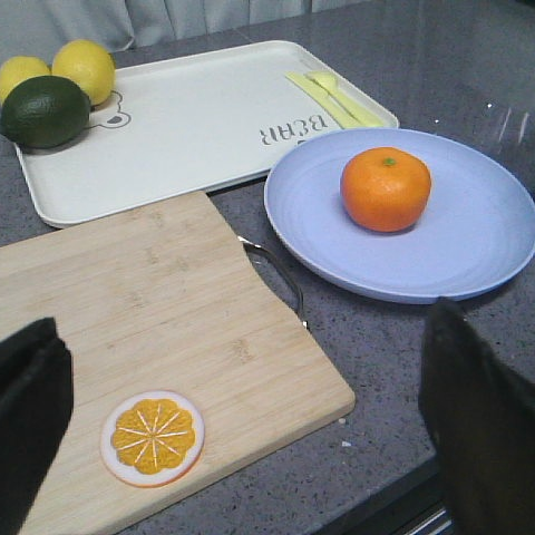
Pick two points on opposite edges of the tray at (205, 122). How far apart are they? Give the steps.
Actual span ≈ 37.7 cm
Edge pixels: (21, 165), (351, 84)
Span in the image = √((351 - 21)² + (165 - 84)²) = 340 px
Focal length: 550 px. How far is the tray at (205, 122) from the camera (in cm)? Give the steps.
Distance from the camera = focal length × actual span / span in the image = 550 × 37.7 / 340 = 61.0 cm
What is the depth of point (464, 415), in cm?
9.0
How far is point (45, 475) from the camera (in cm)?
9.4
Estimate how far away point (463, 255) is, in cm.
44.6
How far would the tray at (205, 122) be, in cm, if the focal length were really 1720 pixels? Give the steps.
Distance from the camera = focal length × actual span / span in the image = 1720 × 37.7 / 340 = 190.7 cm
